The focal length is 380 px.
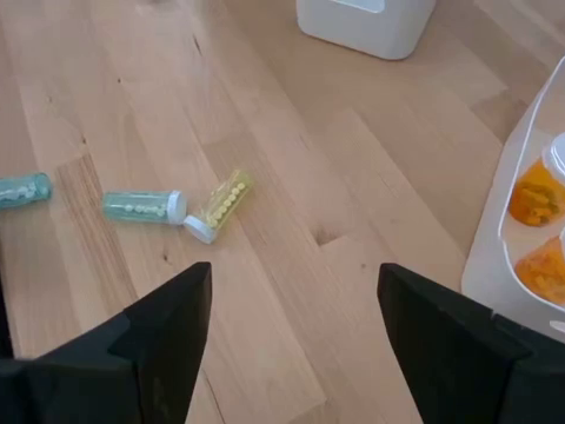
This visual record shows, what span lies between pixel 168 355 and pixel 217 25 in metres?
0.413

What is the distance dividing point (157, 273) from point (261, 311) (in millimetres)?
87

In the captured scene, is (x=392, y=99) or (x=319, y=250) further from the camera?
(x=392, y=99)

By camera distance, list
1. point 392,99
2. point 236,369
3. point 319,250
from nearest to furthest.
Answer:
point 236,369 < point 319,250 < point 392,99

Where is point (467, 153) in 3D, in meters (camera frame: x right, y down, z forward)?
(0.160, -0.050, 0.336)

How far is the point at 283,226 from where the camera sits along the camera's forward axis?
0.308 metres

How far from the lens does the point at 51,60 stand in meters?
0.390

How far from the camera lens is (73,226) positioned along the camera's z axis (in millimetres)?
310

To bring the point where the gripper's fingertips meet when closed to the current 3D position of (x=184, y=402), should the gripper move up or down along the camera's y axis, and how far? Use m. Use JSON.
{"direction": "down", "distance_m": 0.020}

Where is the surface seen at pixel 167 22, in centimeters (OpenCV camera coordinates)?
(-12.5, -20.6, 41.0)

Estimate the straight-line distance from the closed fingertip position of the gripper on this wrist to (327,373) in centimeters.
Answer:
18.0

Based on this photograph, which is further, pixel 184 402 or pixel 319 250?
pixel 319 250

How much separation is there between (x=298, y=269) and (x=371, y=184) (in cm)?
9.7

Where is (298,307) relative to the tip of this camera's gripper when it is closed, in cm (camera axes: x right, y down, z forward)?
(0.5, 5.2, 17.1)

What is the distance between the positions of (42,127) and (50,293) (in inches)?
6.54

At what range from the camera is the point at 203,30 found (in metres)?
0.405

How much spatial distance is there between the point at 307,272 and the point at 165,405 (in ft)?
0.759

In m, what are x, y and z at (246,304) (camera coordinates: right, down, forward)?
(-0.027, 0.068, 0.282)

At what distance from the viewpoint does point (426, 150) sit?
1.110 ft

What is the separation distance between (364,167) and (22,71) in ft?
1.188

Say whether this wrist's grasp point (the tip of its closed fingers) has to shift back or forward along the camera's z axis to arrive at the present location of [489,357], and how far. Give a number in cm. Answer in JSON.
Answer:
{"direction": "back", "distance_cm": 4.3}

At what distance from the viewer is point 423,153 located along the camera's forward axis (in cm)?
33.7

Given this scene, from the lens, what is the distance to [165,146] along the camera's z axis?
1.121 ft

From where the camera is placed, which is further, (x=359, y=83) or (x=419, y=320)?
(x=359, y=83)

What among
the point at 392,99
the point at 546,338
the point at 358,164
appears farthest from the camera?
the point at 392,99

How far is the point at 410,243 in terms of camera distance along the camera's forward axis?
302 mm

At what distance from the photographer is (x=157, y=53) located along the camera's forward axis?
391 millimetres
